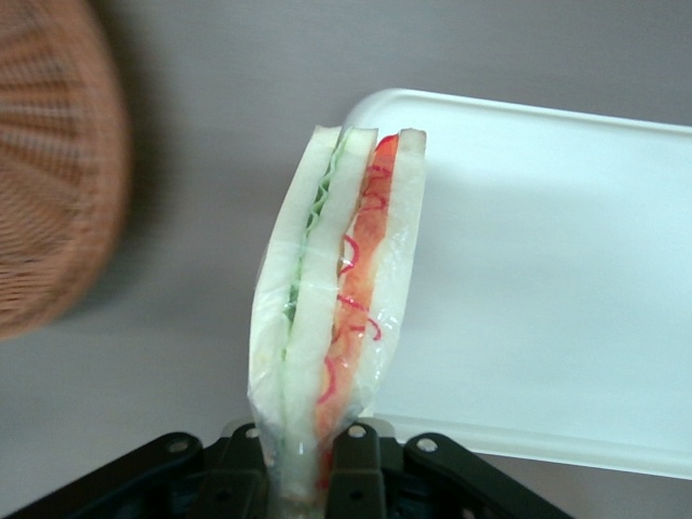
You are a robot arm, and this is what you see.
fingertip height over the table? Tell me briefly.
The tips are 14.8 centimetres up.
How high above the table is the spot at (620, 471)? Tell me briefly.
Its height is 0.0 centimetres.
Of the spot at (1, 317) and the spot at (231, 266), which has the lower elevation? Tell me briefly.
It's the spot at (231, 266).
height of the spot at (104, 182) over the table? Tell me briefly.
Its height is 5.9 centimetres.
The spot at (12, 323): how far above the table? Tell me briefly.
Its height is 5.8 centimetres.
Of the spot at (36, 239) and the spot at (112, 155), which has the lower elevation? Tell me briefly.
It's the spot at (36, 239).
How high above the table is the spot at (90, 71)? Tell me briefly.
It's 5.9 centimetres up.
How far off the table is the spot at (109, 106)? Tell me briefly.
Its height is 6.0 centimetres.
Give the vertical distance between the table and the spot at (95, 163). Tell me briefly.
It's 5.7 centimetres up.
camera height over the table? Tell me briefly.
It's 28.0 centimetres up.
